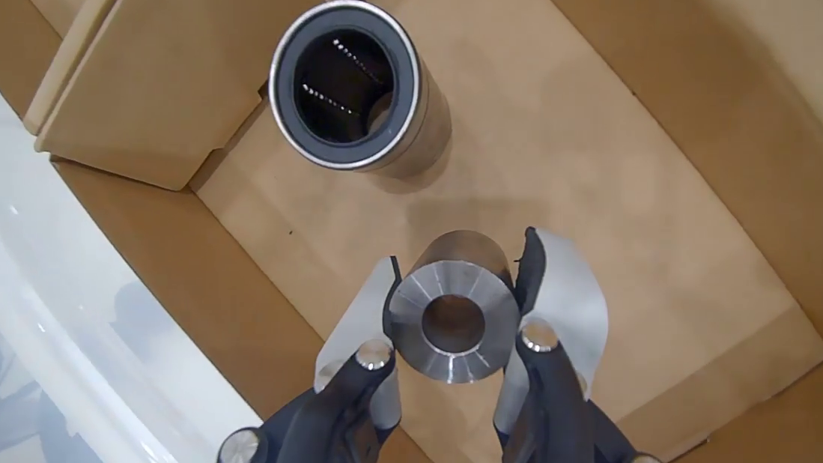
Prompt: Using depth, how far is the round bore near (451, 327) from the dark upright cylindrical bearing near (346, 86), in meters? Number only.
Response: 0.10

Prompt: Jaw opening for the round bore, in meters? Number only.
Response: 0.02

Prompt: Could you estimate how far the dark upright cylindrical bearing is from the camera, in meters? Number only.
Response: 0.13

